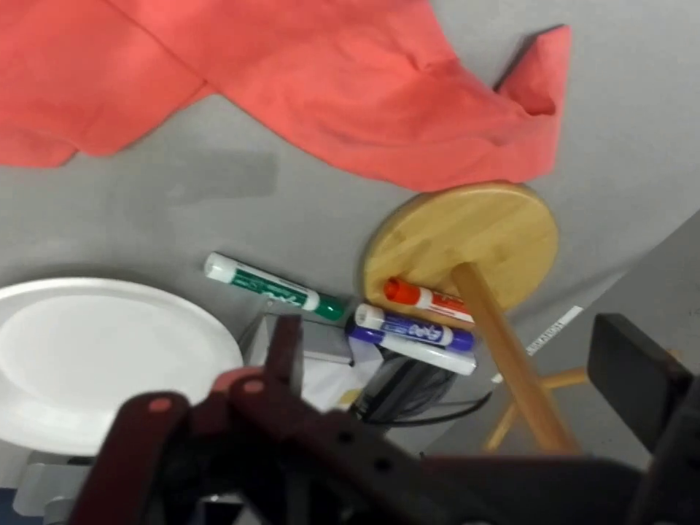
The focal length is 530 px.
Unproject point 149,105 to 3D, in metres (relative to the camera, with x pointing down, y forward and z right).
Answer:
(-0.090, 0.303, -0.114)

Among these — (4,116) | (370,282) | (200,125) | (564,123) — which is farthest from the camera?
(370,282)

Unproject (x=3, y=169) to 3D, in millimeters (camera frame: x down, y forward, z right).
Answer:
(-55, 314, -205)

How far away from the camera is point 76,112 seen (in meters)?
0.293

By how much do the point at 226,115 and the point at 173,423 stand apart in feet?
0.833

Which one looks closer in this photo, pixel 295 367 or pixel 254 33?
pixel 295 367

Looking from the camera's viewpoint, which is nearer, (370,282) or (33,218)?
(33,218)

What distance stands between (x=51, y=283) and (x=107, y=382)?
13.6cm

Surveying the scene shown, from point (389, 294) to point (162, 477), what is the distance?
1.135 ft

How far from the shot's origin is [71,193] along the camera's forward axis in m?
0.334

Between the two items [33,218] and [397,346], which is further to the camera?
[397,346]

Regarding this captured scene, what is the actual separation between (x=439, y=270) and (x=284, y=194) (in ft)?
0.481

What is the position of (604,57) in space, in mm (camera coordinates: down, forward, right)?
(-133, 349, 164)

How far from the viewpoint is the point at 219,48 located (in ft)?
0.959

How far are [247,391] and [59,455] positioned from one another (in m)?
0.505

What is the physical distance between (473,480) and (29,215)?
342 millimetres

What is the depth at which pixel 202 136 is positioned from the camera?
327 millimetres

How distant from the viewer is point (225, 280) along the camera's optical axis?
15.22 inches

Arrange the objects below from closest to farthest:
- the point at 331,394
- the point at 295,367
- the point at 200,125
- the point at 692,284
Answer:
the point at 295,367, the point at 200,125, the point at 331,394, the point at 692,284

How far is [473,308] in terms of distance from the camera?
1.359 feet

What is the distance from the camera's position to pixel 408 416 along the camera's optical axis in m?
0.575

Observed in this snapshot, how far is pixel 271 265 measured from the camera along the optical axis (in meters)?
0.411

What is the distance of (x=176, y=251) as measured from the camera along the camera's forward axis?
38.3 centimetres
